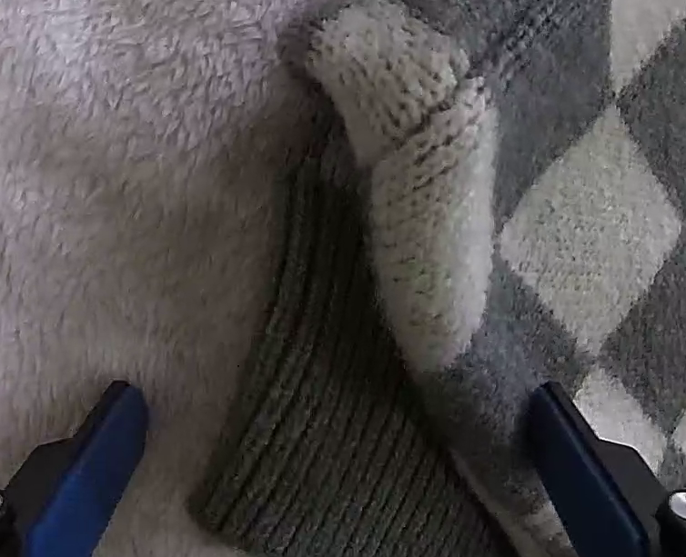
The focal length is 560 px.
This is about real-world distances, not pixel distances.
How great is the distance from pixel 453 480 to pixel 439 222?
0.077 metres

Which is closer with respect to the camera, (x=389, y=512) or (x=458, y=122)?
(x=458, y=122)

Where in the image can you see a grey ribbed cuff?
(335, 461)

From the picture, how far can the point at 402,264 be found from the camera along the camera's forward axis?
104mm

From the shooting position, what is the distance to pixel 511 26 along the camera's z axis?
9.3 cm

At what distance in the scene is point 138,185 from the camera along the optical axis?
10.8 cm

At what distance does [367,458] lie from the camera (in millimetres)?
128

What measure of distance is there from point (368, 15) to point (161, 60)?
0.047 metres

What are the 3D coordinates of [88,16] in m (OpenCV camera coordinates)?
(-0.053, -0.054, 0.099)

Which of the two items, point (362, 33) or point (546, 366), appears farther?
point (546, 366)

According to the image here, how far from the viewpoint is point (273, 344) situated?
0.120m

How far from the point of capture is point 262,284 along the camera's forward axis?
120mm

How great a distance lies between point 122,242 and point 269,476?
60 mm

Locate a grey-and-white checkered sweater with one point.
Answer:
[652, 96]

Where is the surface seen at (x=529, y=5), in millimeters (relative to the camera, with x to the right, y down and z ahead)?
(36, -52, 94)

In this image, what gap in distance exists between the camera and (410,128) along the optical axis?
0.292ft

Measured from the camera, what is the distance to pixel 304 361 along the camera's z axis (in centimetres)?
12.2

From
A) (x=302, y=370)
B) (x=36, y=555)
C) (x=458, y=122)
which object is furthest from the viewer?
(x=302, y=370)
